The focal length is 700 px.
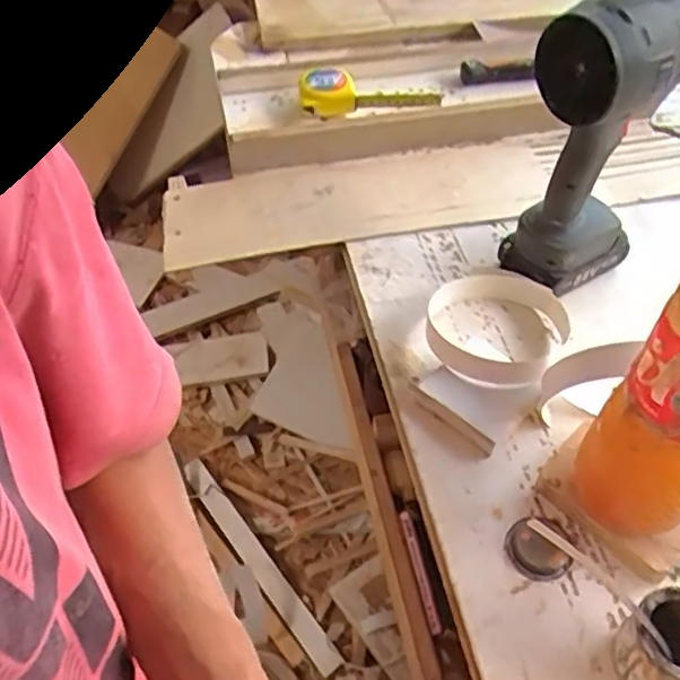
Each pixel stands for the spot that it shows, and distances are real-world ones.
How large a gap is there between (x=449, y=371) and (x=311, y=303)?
984mm

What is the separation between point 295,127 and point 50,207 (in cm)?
60.4

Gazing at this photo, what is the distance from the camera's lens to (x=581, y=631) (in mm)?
467

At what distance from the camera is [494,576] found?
486 millimetres

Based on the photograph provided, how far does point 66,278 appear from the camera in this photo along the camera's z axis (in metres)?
0.28

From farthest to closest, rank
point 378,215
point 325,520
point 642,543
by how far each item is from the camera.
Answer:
point 325,520 → point 378,215 → point 642,543

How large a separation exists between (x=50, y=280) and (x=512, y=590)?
373mm

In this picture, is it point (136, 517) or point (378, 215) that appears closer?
point (136, 517)

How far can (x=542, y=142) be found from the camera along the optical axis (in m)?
0.79

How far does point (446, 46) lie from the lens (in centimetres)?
92.3

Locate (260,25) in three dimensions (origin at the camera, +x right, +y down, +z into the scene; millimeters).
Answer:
(-109, -430, 953)

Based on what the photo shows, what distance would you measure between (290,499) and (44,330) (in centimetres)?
111.3

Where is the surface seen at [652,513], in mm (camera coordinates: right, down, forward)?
(206, 114, 459)

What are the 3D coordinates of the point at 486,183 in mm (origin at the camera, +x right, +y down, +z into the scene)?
(157, -168, 751)

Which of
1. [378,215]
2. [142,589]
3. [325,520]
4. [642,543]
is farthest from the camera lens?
[325,520]

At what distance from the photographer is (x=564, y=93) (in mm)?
517

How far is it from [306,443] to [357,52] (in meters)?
0.77

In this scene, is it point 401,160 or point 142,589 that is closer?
point 142,589

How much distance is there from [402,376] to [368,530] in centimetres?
74.3

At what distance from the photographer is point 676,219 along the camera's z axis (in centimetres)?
70.8

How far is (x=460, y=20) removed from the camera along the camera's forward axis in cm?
94.0

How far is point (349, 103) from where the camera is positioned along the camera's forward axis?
804 millimetres

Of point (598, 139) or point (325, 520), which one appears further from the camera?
point (325, 520)
